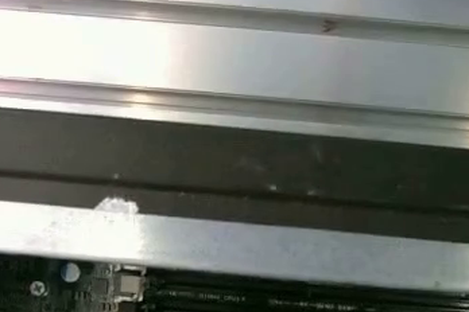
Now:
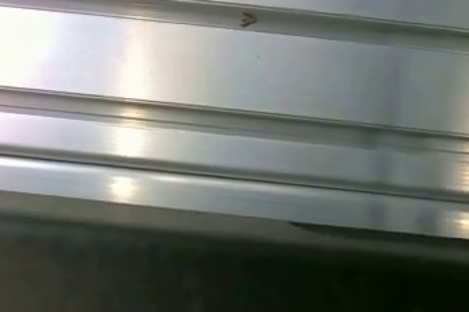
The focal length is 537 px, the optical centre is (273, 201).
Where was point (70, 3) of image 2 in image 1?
[181, 15]
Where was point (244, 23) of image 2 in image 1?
[325, 29]
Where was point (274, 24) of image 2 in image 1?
[350, 30]
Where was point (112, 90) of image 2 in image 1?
[217, 87]
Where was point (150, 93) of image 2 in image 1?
[248, 89]
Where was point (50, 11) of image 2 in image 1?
[164, 22]
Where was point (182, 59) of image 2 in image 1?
[274, 60]
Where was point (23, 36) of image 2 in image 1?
[142, 44]
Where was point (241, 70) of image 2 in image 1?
[324, 69]
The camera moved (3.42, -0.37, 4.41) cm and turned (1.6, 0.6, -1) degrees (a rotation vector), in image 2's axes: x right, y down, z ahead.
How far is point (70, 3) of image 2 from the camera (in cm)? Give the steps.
Match in image 1: (181, 15)
Lens distortion: small
Without the rotation = (181, 15) rotated by (-1.6, -0.6, 1) degrees = (179, 30)
Shift in x = 179 - 70 = 109 px
Pixels from centre = 179 - 273 = -94 px
Depth = (focal length · move right - pixels from centre · move ahead) / shift = (537 · 3.42 - (-94) · 4.41) / 109 = (1836.54 - (-414.54)) / 109 = 2251.08 / 109 = 20.7 cm
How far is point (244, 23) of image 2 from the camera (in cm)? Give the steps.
Match in image 1: (325, 29)
Lens distortion: small
Without the rotation = (325, 29) rotated by (-1.6, -0.6, 1) degrees = (322, 46)
Shift in x = 322 - 244 = 78 px
Pixels from centre = 322 - 273 = 49 px
Depth = (focal length · move right - pixels from centre · move ahead) / shift = (537 · 3.42 - 49 · 4.41) / 78 = (1836.54 - 216.09) / 78 = 1620.45 / 78 = 20.8 cm
